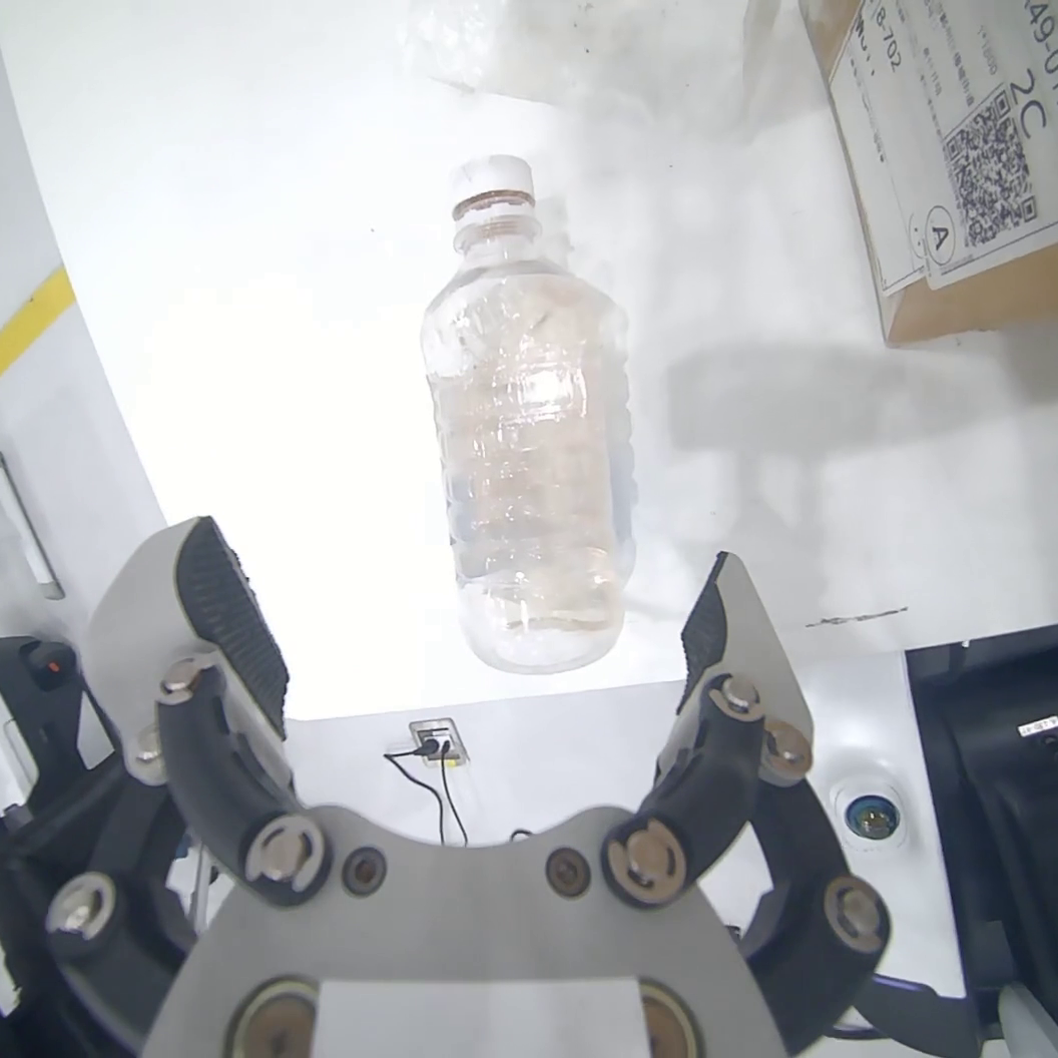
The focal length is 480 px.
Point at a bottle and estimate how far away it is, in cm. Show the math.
Position in the image: (531, 441)
Edge pixels: (512, 156), (544, 673)
Size in pixels = √((544 - 512)² + (673 - 156)²) = 518 px
Real size ≈ 18.0 cm
Depth = focal length · real size / size in pixels = 480 · 18.0 / 518 = 16.7 cm
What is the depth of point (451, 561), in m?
0.247
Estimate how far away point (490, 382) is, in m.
0.157
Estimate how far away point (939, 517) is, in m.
0.170
